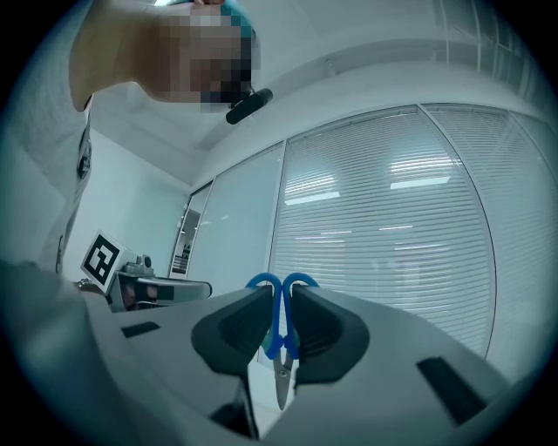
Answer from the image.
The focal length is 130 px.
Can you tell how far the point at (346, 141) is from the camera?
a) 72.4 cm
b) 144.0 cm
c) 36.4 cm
a
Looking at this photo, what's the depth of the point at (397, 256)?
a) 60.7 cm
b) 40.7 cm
b
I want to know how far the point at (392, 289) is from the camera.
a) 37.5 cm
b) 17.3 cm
a
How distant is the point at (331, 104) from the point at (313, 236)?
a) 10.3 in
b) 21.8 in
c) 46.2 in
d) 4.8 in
c
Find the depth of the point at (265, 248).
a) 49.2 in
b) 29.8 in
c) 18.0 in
b
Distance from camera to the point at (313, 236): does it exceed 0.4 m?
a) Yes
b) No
a
